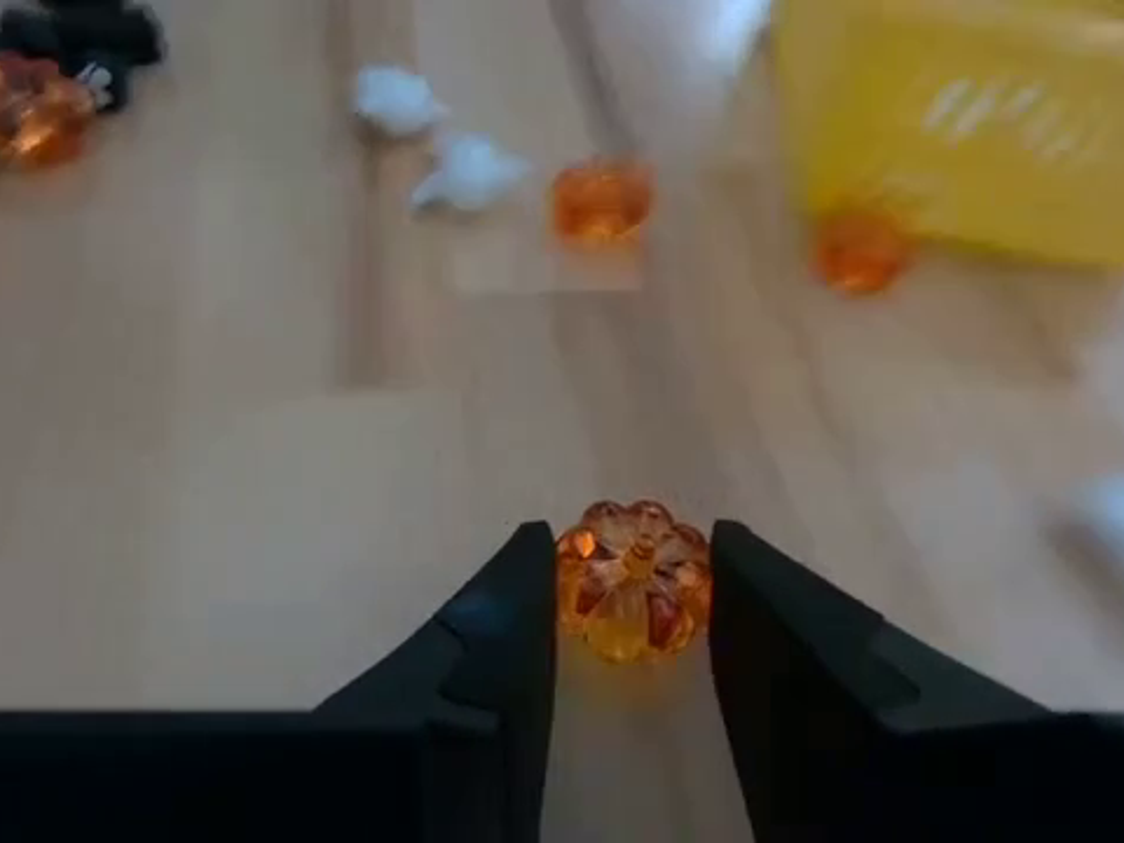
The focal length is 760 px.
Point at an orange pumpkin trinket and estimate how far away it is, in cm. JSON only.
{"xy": [633, 581], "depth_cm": 10.3}
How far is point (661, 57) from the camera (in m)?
0.238
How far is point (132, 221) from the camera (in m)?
0.158
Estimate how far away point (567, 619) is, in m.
0.104
